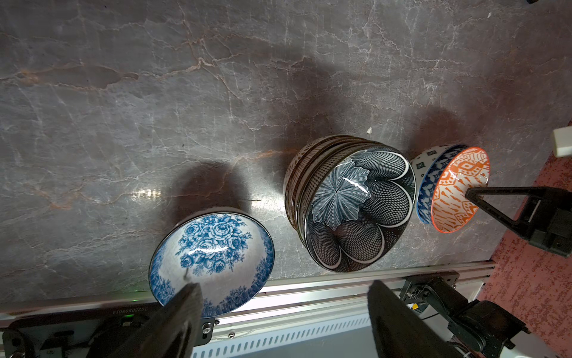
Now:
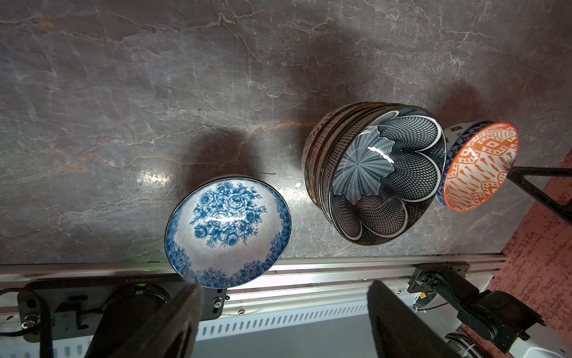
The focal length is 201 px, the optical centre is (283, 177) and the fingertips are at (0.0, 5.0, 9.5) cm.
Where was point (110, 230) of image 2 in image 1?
[97, 264]
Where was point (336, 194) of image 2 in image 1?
[316, 222]
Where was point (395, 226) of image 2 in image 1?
[372, 251]
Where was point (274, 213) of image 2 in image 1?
[259, 240]
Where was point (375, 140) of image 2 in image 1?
[351, 170]
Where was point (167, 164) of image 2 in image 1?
[152, 198]
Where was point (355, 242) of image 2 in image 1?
[334, 270]
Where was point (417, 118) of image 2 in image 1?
[385, 153]
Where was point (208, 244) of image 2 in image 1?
[194, 272]
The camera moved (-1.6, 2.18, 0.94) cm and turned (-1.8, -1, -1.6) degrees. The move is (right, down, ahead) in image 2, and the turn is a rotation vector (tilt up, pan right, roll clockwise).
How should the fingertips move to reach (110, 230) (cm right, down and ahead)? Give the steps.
Match in image 1: (97, 264)
Lens distortion: small, but non-square pixels can throw off triangulation
Estimated depth ≈ 20.5 cm
Right of the camera ≈ -17.6 cm
Down from the camera ≈ 5.0 cm
From the fingertips = (right, down, depth) - fingertips = (-17.6, 5.0, 20.5) - (0.0, 5.0, 9.5) = (-17.6, 0.0, 11.0) cm
Would the fingertips close on that exact spot? no
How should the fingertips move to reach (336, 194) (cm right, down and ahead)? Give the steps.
Match in image 1: (316, 222)
Lens distortion: small, but non-square pixels can throw off triangulation
Estimated depth ≈ 19.9 cm
Right of the camera = (x - centre x) × depth / focal length = (336 - 283) × 19.9 / 201 = 5.2 cm
Down from the camera = (y - centre y) × depth / focal length = (194 - 177) × 19.9 / 201 = 1.7 cm
From the fingertips = (right, down, depth) - fingertips = (5.2, 1.7, 19.9) - (0.0, 5.0, 9.5) = (5.2, -3.3, 10.4) cm
Would the fingertips close on that exact spot? no
